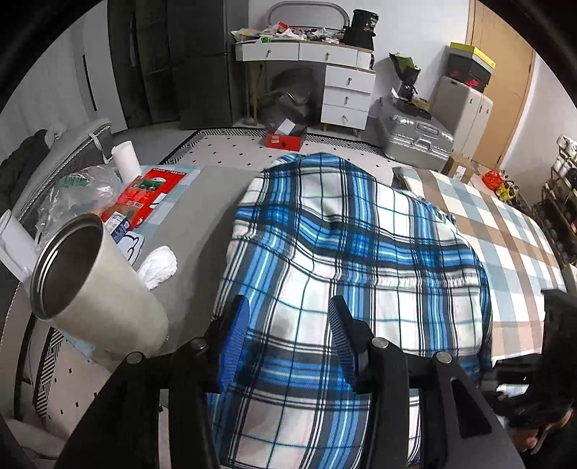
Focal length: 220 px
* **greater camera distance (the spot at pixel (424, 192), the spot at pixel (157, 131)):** The spot at pixel (157, 131)
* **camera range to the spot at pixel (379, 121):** 4.2 ft
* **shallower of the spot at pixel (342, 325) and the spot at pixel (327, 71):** The spot at pixel (342, 325)
